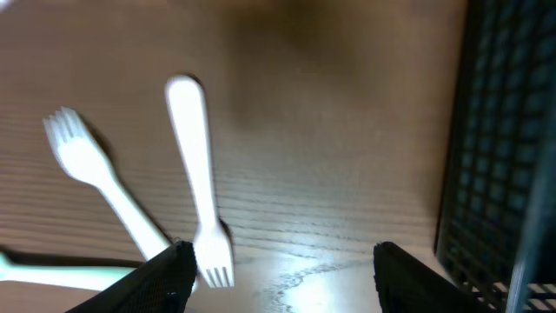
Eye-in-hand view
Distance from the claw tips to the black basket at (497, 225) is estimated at 5.0 inches.
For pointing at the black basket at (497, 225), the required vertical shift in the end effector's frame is down.
